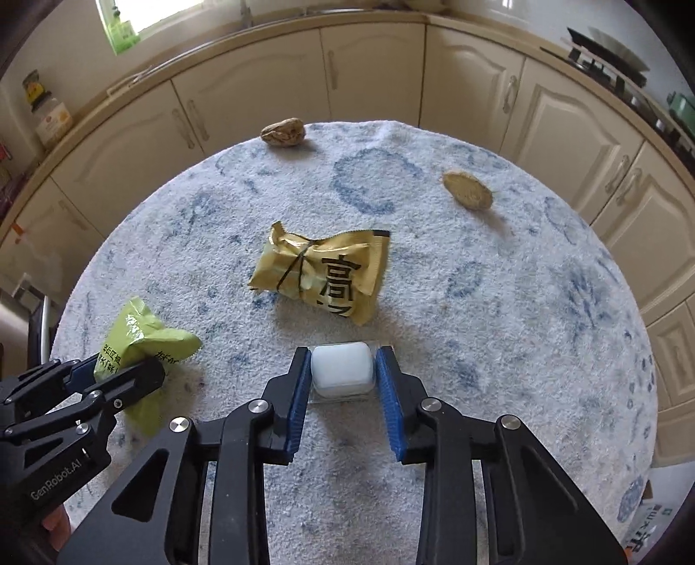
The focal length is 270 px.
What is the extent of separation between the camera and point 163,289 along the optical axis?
0.525ft

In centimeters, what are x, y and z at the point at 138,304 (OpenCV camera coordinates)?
(-12.6, 1.2, 13.2)

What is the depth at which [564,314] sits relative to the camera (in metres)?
0.125

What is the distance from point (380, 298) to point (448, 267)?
46 mm

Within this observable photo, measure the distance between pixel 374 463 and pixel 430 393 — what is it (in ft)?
0.141

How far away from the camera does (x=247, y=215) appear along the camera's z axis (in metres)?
0.184

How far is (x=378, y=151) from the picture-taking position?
8.11 inches

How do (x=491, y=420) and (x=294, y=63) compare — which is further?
(x=294, y=63)

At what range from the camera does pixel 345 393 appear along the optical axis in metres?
0.111

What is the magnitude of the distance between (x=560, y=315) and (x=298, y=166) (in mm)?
224

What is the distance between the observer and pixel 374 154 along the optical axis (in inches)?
8.04

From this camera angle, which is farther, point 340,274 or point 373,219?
point 373,219

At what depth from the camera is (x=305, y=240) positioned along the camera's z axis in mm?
139

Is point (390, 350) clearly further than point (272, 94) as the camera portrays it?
No

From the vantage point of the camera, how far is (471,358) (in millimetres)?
123

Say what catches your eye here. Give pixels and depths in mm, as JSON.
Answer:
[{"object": "gold wrapper", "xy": [323, 270], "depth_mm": 127}, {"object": "white plastic cup", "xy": [342, 370], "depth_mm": 110}, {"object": "green wrapper", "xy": [139, 339], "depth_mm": 109}]

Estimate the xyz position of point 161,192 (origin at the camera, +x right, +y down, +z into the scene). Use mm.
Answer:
(-183, -94, 217)

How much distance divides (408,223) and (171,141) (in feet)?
2.469
